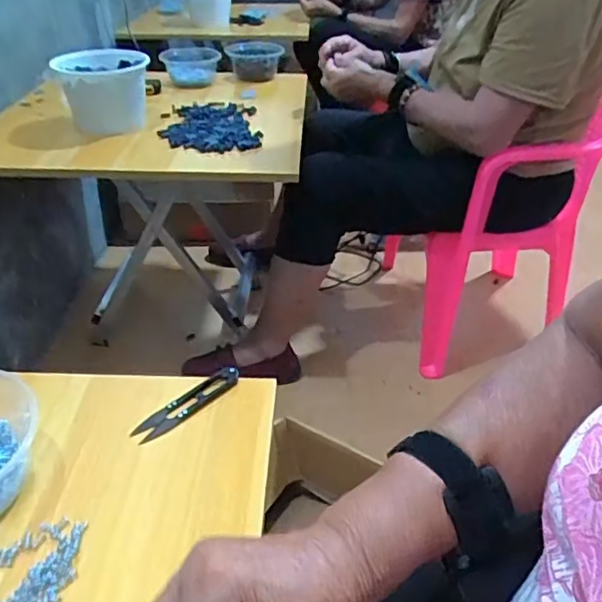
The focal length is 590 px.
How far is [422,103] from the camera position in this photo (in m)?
1.021

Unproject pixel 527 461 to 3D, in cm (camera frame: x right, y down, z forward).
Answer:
(12.6, 9.0, 33.0)

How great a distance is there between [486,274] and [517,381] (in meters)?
1.305

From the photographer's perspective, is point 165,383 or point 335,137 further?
point 335,137

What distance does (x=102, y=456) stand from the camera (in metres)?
0.469

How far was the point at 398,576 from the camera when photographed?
0.303m

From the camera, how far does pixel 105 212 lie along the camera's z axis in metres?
1.674

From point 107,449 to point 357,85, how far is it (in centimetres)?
83.6

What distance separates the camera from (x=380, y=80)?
3.509 ft

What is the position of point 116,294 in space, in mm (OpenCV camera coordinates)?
(-429, -15, 1376)

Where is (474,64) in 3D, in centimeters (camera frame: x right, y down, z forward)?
(29.8, -40.7, 101.5)

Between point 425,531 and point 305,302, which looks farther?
point 305,302

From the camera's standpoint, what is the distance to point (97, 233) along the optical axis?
1.659 m

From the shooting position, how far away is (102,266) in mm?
1652

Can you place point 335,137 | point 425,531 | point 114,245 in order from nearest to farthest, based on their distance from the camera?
point 425,531 < point 335,137 < point 114,245

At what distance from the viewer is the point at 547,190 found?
3.615 feet

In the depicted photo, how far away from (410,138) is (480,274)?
1.781ft

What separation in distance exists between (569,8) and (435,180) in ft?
1.182

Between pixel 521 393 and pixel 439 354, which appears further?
pixel 439 354

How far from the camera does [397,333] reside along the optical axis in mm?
1409

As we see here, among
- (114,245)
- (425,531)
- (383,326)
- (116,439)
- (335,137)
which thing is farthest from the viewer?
(114,245)

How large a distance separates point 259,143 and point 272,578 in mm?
844

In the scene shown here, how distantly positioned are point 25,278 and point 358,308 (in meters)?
0.771
